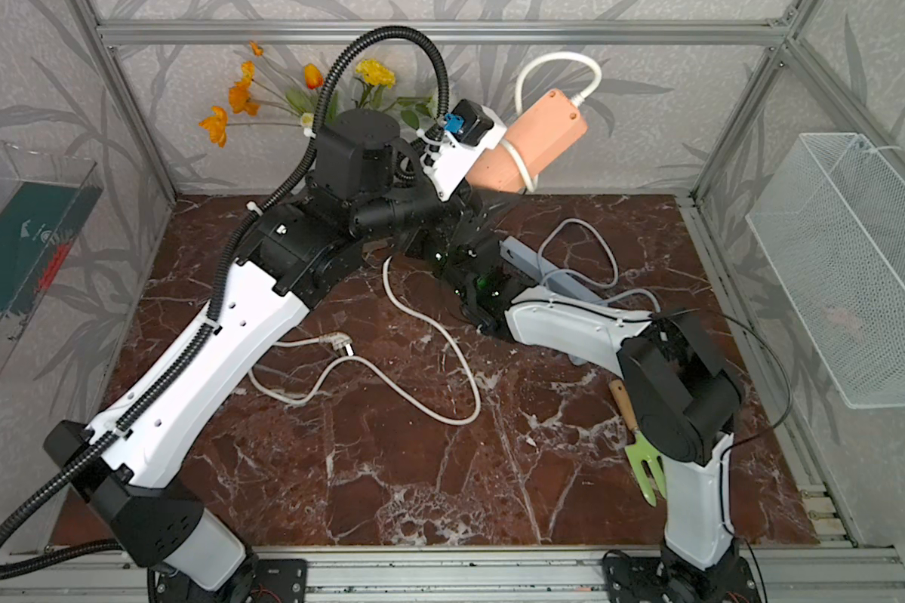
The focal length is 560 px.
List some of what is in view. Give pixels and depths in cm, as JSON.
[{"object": "white wire mesh basket", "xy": [902, 324], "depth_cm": 62.6}]
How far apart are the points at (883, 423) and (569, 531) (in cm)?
47.7
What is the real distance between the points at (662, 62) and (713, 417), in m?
0.737
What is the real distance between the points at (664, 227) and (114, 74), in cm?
111.5
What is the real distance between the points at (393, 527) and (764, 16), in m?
1.035
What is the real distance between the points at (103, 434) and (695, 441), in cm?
50.1
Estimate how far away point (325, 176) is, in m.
0.467
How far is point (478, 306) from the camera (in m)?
0.718
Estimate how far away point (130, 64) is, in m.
1.020
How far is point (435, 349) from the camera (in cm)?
99.0
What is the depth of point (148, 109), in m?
1.092
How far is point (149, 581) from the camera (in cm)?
71.6
